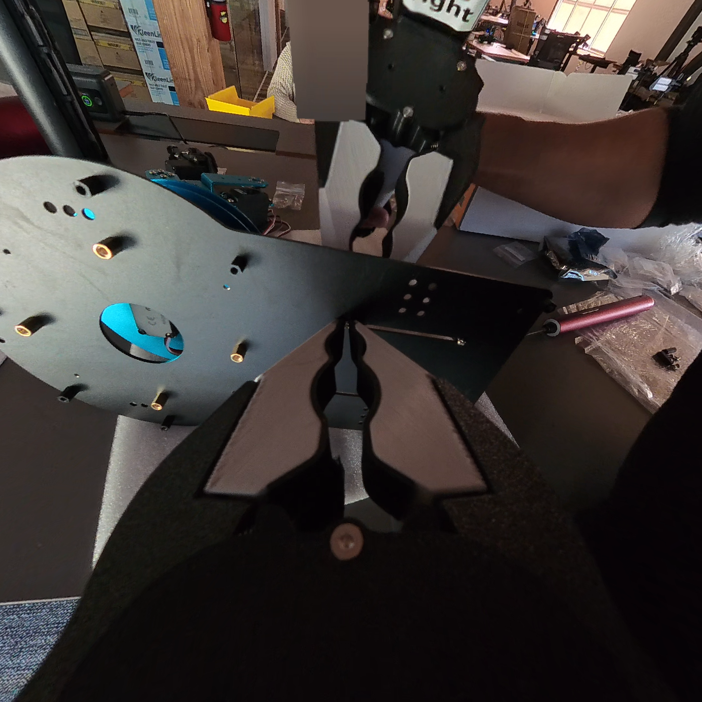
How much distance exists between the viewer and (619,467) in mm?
235

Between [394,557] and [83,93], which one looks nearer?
[394,557]

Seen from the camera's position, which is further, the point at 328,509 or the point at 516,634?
the point at 328,509

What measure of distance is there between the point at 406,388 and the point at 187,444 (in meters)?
0.062

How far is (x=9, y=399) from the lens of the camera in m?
0.207

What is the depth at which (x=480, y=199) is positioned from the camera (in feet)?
1.276

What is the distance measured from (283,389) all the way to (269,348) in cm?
7.5

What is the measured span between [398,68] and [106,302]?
192mm

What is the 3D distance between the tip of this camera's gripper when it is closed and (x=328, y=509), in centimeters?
12.1

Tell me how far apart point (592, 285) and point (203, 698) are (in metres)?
0.502

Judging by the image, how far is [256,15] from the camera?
3692 millimetres

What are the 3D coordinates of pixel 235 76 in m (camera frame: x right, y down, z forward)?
(-1.189, -2.826, 3.037)

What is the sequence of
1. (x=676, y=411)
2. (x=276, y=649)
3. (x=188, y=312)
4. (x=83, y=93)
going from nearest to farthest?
(x=276, y=649) → (x=188, y=312) → (x=676, y=411) → (x=83, y=93)

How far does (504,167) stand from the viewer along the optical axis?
0.876 feet

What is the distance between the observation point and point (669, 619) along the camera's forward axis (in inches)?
6.22

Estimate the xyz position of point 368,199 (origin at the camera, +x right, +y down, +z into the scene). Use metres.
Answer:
(0.011, -0.096, 0.187)

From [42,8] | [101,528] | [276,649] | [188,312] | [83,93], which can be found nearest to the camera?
[276,649]

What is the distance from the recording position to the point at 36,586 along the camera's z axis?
0.153 meters

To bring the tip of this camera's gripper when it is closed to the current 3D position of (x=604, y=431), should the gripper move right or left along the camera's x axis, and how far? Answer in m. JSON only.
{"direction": "right", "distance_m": 0.218}

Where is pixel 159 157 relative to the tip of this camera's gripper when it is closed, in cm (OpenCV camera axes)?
(-29.0, -27.8, 29.3)

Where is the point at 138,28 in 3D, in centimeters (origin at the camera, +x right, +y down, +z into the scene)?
(-203.4, -309.3, 282.3)

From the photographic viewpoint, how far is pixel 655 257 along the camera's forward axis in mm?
430

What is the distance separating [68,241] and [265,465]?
13.2 cm

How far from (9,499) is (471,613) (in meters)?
0.258

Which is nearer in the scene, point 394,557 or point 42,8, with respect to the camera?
point 394,557

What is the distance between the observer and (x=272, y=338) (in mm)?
157

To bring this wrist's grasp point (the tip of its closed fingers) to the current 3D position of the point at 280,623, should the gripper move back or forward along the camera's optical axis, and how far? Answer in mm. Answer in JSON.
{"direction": "back", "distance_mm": 110}
